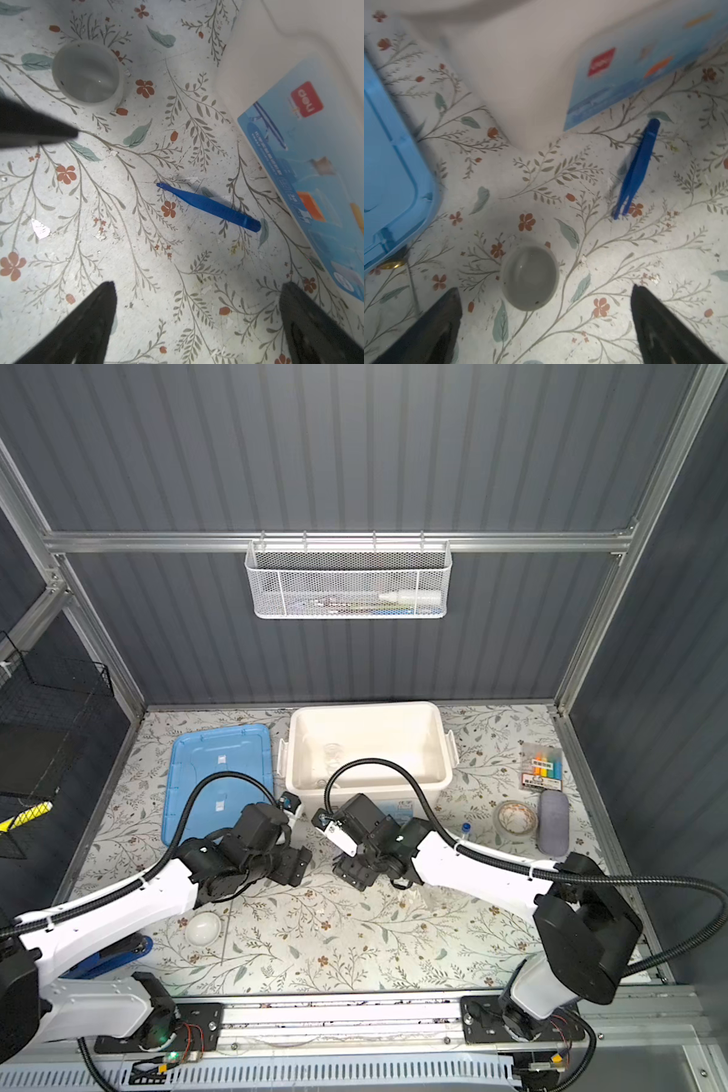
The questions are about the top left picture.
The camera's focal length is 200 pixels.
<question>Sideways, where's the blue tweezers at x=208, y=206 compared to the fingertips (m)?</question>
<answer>Right: 0.010 m</answer>
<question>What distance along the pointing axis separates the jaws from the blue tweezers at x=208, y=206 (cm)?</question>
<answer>~8.8 cm</answer>
